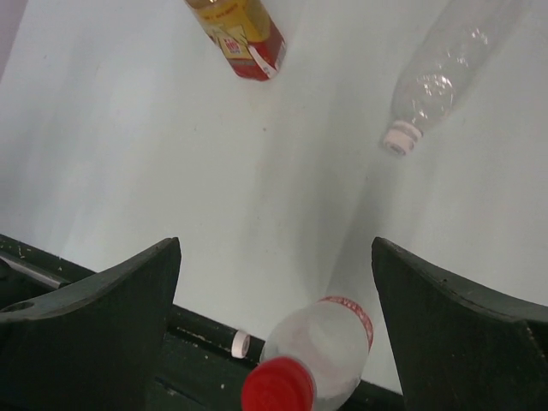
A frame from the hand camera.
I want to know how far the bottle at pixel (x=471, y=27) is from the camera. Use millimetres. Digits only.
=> 362
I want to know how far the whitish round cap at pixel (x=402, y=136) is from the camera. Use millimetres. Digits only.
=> 327
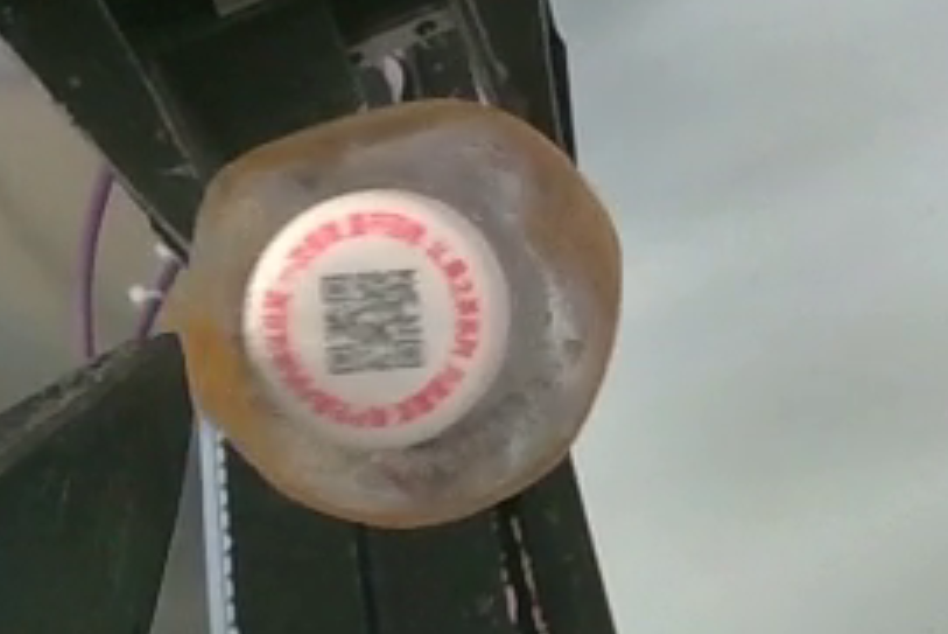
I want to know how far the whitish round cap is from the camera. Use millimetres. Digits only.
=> 158
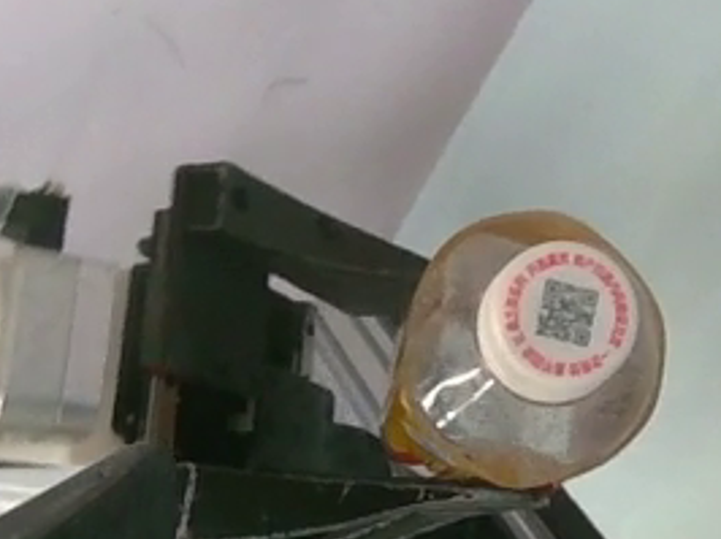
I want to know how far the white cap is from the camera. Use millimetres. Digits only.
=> 226
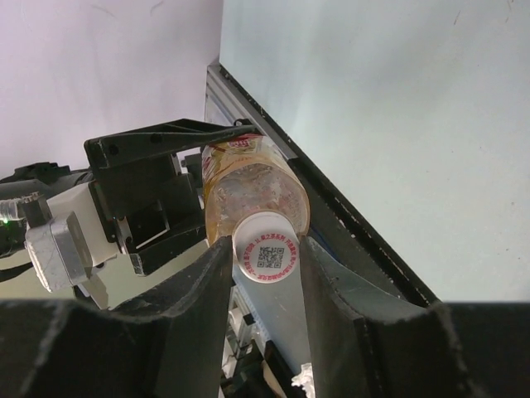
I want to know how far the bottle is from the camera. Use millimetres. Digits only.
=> 178
